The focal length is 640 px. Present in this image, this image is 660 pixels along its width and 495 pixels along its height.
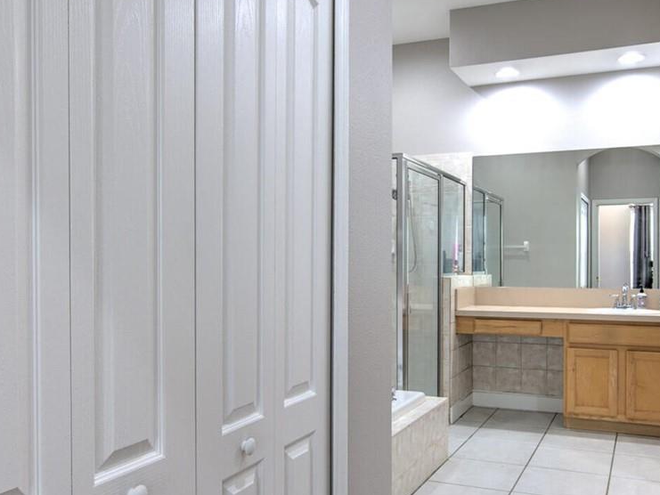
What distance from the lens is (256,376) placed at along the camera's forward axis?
1.53 m

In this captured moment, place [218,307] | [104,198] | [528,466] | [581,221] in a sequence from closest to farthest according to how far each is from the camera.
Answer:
1. [104,198]
2. [218,307]
3. [528,466]
4. [581,221]

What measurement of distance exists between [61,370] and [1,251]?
0.68 ft

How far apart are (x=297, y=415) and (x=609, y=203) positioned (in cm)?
360

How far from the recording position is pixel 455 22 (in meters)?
4.41

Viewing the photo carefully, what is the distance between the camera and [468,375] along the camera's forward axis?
489 cm

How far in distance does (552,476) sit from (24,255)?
3.20m

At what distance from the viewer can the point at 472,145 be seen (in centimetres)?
491

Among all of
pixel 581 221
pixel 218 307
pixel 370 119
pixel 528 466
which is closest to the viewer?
pixel 218 307

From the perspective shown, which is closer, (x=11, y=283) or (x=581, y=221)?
(x=11, y=283)

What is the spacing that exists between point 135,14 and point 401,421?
251 centimetres

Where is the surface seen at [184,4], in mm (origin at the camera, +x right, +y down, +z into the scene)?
(-274, -466, 1293)

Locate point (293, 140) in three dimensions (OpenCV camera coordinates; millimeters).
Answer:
(-87, -270, 1674)

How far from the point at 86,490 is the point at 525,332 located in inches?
150

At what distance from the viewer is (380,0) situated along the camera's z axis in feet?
6.96

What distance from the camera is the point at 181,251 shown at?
1.28m

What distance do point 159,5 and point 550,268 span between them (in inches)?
161

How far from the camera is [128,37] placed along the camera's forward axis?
3.81 feet

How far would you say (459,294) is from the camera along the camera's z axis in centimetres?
470

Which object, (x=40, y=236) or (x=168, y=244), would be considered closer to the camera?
(x=40, y=236)

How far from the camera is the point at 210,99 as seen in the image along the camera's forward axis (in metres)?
1.36

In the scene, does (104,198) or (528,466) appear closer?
(104,198)

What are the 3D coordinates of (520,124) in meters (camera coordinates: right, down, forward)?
(1.43, -0.91, 4.75)
